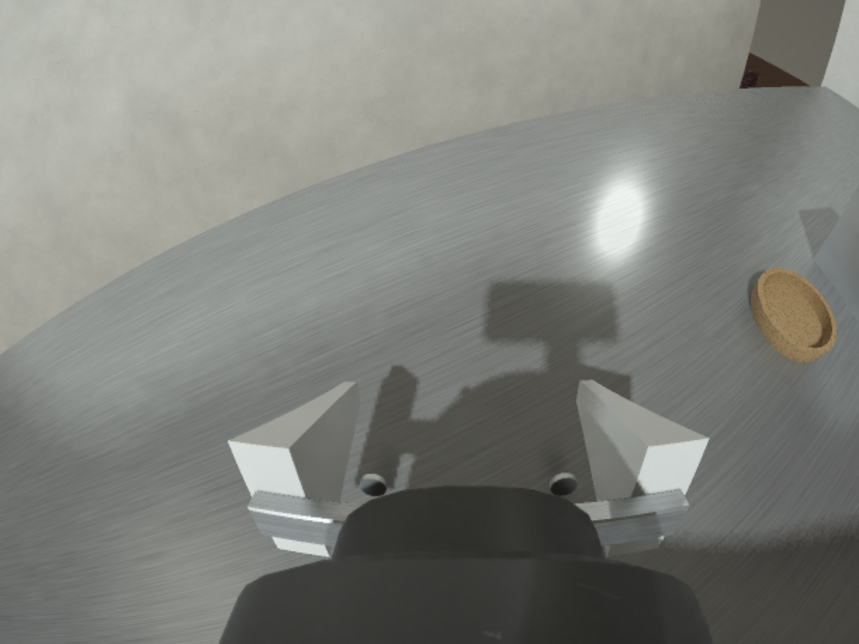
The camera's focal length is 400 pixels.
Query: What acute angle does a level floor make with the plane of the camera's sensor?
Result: Roughly 36 deg.
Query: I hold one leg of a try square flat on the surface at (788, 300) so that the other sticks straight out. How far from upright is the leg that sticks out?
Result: Roughly 0 deg.
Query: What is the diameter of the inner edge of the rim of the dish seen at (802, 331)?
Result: Roughly 50 mm.
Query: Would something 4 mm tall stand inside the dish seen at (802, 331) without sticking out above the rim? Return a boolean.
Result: True
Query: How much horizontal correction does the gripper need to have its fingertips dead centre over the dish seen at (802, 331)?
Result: Roughly 183 mm.
